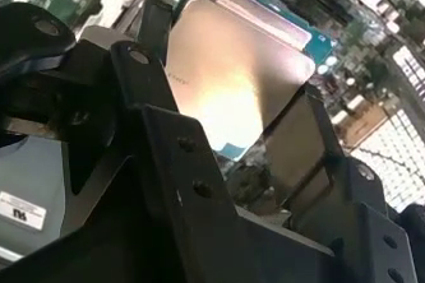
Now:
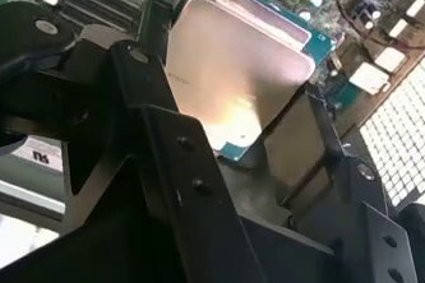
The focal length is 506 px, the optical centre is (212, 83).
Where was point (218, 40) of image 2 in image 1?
moved
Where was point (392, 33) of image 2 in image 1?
[334, 120]
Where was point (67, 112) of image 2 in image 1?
on the gripper
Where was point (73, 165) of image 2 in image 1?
on the gripper
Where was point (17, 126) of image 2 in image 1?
on the gripper
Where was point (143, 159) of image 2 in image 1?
on the gripper
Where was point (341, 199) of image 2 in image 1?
on the gripper
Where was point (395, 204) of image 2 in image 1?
hidden
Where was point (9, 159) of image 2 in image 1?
out of view
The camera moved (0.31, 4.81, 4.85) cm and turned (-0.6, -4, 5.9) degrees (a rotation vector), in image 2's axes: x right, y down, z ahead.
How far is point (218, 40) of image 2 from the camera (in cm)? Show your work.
In image 1: it moved, so can't triangulate
Estimated depth ≈ 13.4 cm
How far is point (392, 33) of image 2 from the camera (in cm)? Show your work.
In image 1: (334, 120)
Lens distortion: small
Corrected for the turn = (334, 120) rotated by (0.6, 4, -5.9) degrees = (375, 101)
Disparity in y = 101 − 33 = 68 px
Pixels from centre = 101 − 83 = 18 px
Depth = (focal length × move down − pixels from centre × move ahead) ÷ disparity = (506 × 4.81 − 18 × 4.85) ÷ 68 = (2433.86 − 87.3) ÷ 68 = 2346.56 ÷ 68 = 34.5 cm
